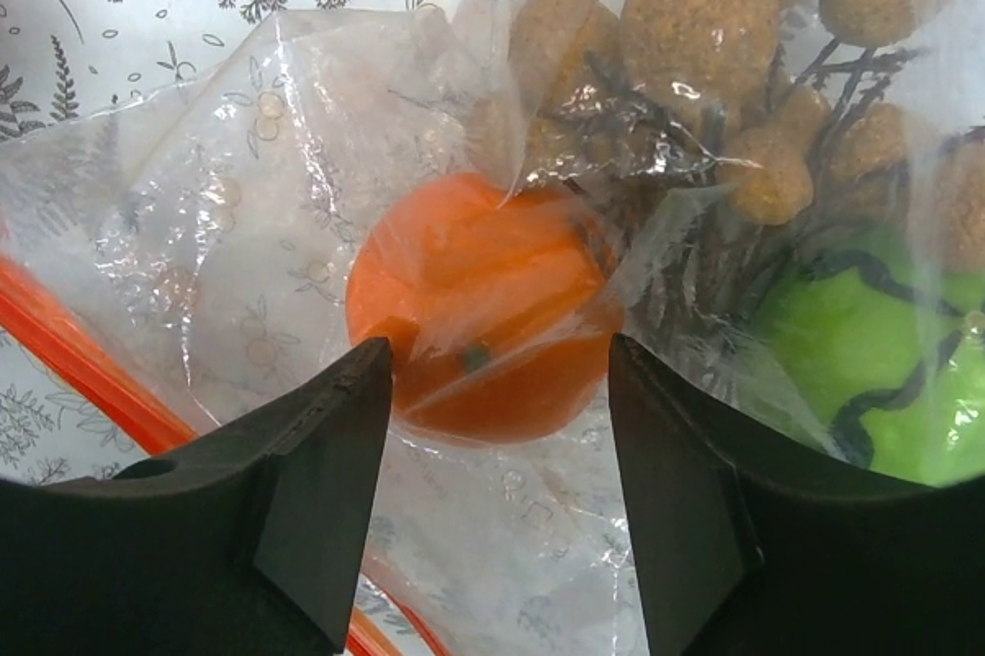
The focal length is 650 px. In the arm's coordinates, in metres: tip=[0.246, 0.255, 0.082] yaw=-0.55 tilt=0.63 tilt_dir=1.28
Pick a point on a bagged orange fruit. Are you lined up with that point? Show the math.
Bagged orange fruit: pixel (480, 296)
Spot straight below the gripper: (499, 351)
Offset right in the picture ≈ -0.005 m
Offset up in the picture ≈ 0.012 m
Picture right, in the arm's axes = (cos(yaw), sin(yaw)) = (cos(-0.55), sin(-0.55)) = (0.853, -0.523)
Picture up, in the arm's axes = (-sin(yaw), cos(yaw)) = (0.523, 0.853)
Move = offset right * picture right + offset up * picture up = -0.005 * (0.853, -0.523) + 0.012 * (0.523, 0.853) = (0.002, 0.013) m
Target = tip + move = (0.246, 0.255) + (0.002, 0.013) = (0.248, 0.268) m
Distance to move = sqrt(0.002^2 + 0.013^2) = 0.013 m
Lined up (within 0.02 m)? 0.013 < 0.02, so yes
